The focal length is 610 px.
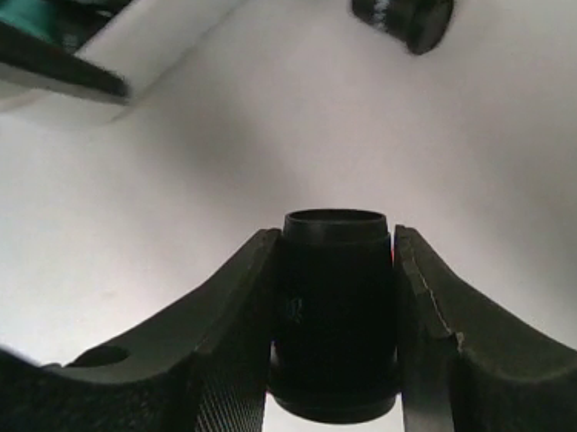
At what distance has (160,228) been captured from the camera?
0.298 m

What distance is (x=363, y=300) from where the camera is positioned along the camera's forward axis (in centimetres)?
12.9

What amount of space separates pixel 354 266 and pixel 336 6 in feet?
0.678

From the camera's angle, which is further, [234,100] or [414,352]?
[234,100]

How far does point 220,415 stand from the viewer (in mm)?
77

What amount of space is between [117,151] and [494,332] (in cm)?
26.1

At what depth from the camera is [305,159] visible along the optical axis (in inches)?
11.35

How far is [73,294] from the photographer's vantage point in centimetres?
30.2

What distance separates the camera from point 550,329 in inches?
9.85

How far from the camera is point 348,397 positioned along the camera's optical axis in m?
0.127

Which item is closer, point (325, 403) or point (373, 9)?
point (325, 403)

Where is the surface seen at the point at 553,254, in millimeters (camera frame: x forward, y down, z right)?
(255, 17, 115)

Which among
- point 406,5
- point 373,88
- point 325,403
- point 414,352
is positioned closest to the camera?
point 414,352

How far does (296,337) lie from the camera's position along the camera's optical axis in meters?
0.131

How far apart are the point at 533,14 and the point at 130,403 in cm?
28.5

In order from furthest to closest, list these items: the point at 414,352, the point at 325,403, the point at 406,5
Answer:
the point at 406,5, the point at 325,403, the point at 414,352

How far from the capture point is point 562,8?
10.78 inches

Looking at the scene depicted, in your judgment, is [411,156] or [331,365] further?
[411,156]

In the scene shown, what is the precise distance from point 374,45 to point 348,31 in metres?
0.016

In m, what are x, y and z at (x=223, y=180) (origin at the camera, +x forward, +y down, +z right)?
(0.296, -0.017, -0.031)

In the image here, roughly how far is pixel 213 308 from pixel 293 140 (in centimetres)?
20.2

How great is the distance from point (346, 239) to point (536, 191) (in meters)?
0.163

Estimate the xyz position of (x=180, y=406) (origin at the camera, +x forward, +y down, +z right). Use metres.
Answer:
(0.059, 0.018, -0.010)
